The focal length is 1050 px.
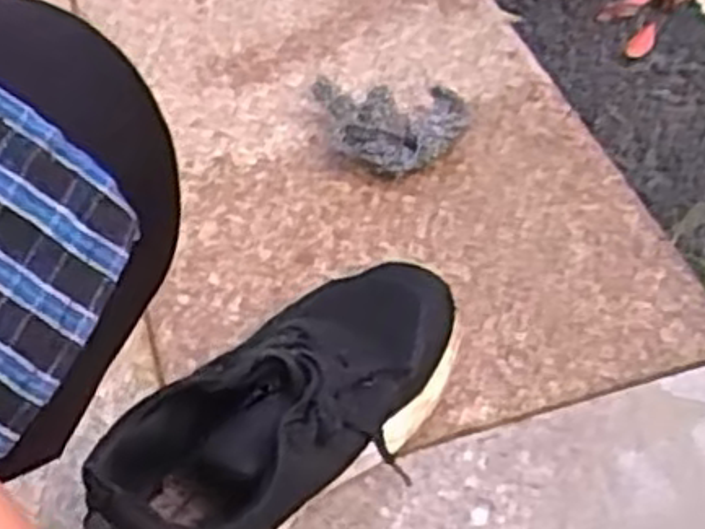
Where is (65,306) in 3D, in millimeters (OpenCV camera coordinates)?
(-74, 11, 267)

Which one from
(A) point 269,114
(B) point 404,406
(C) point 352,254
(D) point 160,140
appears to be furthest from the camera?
(A) point 269,114

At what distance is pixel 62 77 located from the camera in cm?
31.9

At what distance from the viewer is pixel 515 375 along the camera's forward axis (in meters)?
0.586

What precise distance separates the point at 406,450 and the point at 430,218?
16.7cm

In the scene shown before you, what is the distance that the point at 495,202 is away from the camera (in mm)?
673

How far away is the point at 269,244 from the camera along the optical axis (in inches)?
25.88

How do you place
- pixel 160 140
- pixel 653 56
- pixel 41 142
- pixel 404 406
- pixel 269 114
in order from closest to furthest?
pixel 41 142, pixel 160 140, pixel 404 406, pixel 269 114, pixel 653 56

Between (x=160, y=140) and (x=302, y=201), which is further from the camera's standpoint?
(x=302, y=201)

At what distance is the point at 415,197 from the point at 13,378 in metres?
0.436

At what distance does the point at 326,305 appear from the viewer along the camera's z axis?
22.34 inches

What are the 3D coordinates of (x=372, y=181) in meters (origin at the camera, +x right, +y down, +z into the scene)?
(0.013, -0.054, 0.686)

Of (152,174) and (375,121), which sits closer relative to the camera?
(152,174)

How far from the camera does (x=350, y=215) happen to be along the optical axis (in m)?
0.670

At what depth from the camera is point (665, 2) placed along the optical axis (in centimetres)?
87.7

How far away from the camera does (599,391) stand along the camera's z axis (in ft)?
1.895

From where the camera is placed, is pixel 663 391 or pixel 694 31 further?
pixel 694 31

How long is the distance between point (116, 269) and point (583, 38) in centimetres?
67.1

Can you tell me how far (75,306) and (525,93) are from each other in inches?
20.53

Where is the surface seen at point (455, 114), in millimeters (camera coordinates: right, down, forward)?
(67, -99, 693)

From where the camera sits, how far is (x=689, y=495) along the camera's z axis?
53.7 centimetres

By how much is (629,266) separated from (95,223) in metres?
0.427

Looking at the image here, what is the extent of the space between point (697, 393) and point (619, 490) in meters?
0.075
